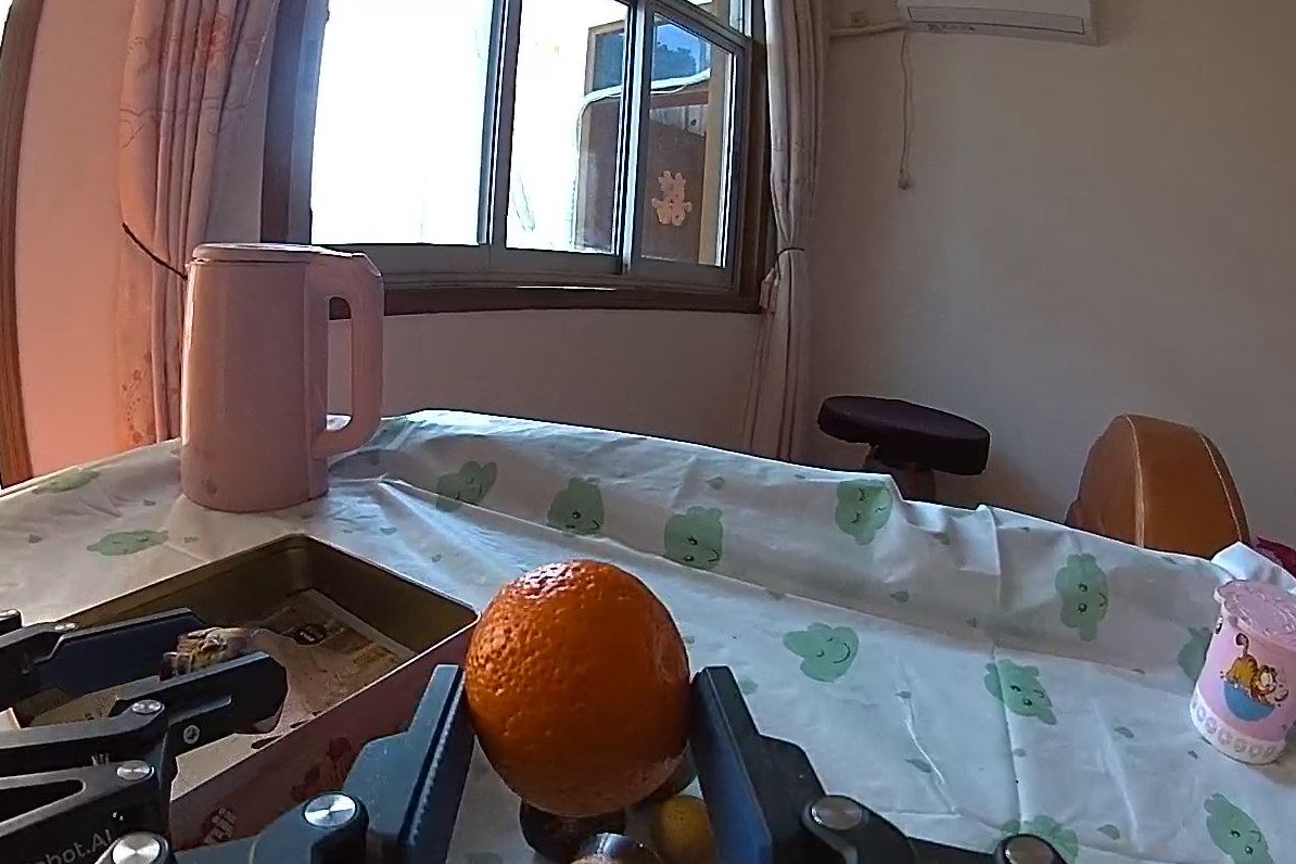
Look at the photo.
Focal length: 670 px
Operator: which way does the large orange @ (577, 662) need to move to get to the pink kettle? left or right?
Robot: Left.
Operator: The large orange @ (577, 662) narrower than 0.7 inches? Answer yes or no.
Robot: No.
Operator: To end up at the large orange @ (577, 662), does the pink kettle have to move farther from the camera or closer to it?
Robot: Closer.
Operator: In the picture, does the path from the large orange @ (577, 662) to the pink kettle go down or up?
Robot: Up.
